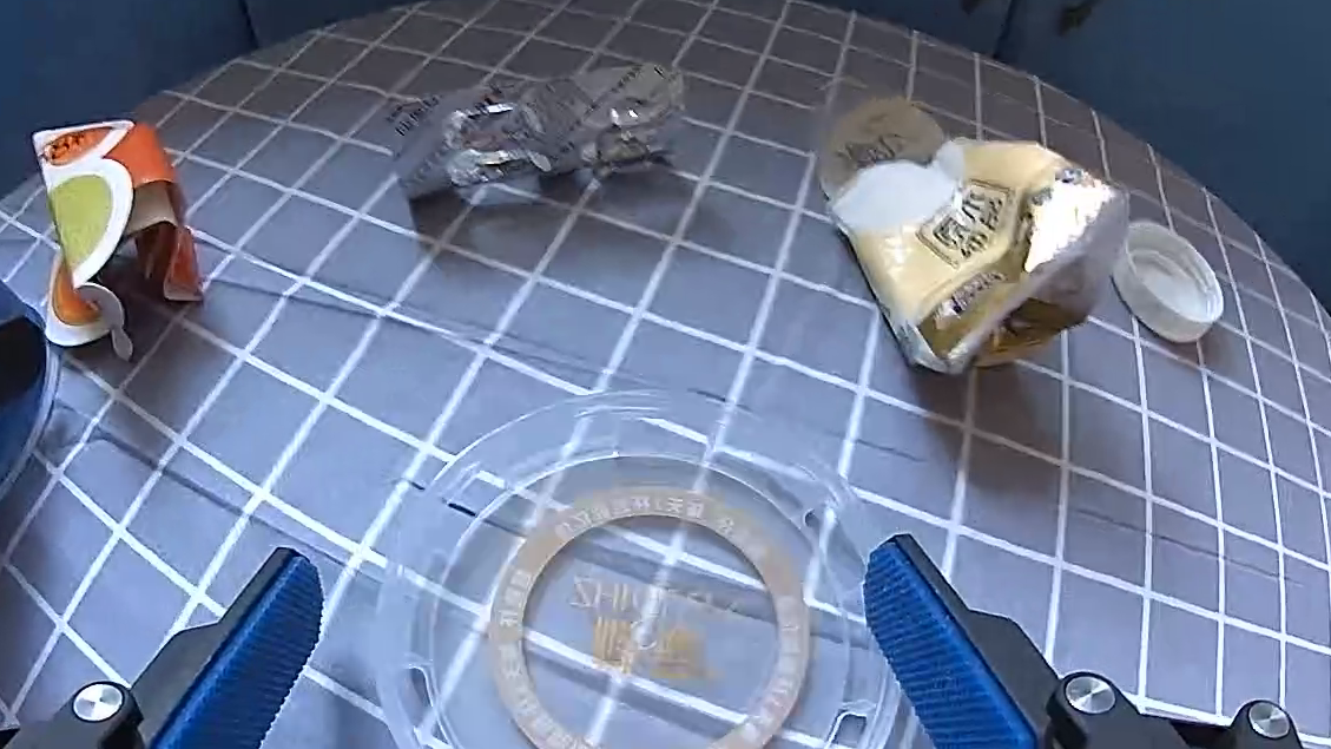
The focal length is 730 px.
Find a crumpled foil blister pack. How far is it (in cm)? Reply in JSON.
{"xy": [535, 131], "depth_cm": 17.1}
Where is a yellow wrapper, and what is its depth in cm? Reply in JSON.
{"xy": [972, 243], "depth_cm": 14.7}
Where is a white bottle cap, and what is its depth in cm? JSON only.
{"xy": [1172, 278], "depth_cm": 17.0}
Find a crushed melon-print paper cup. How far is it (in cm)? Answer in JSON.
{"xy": [111, 219], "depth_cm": 13.6}
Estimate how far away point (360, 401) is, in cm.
15.1
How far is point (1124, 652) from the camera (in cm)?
11.2
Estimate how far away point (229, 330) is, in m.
0.162
